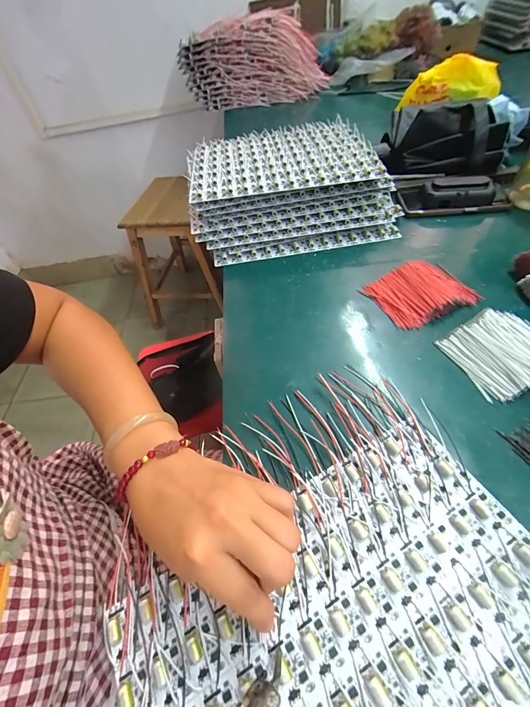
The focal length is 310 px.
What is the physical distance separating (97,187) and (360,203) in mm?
1297

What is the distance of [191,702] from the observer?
0.616 ft

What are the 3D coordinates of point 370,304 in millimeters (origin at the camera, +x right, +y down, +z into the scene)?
(133, -61, 390)

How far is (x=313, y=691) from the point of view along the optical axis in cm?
18.7

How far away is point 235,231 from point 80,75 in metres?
1.16

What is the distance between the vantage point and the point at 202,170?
1.622ft

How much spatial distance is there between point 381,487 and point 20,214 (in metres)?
1.75

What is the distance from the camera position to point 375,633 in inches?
7.90

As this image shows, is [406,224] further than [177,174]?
No

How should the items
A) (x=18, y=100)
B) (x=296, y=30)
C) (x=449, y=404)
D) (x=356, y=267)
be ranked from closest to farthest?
1. (x=449, y=404)
2. (x=356, y=267)
3. (x=296, y=30)
4. (x=18, y=100)

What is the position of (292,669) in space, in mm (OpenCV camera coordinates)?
(17, 198, 193)

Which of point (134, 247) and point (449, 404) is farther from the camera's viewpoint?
point (134, 247)

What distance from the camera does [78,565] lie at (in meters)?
0.26

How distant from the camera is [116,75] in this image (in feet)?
3.44

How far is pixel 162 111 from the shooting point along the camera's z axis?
107.1 centimetres

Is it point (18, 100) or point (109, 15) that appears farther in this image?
point (18, 100)

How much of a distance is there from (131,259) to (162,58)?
86.1cm

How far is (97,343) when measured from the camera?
31.2cm

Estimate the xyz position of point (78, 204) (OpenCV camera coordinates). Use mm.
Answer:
(-819, -652, 1351)

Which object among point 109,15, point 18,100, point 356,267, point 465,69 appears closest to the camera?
point 356,267

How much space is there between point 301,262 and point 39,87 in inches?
53.57

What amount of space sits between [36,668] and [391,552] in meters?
0.23

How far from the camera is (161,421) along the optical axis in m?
0.26
